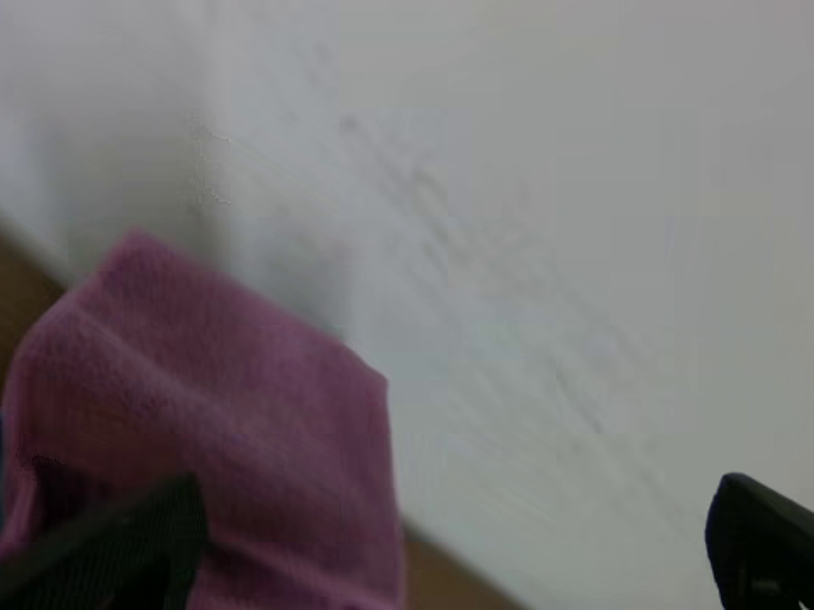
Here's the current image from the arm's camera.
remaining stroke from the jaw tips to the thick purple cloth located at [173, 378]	7 centimetres.
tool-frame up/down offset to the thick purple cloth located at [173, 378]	2 centimetres down.
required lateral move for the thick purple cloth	Left.
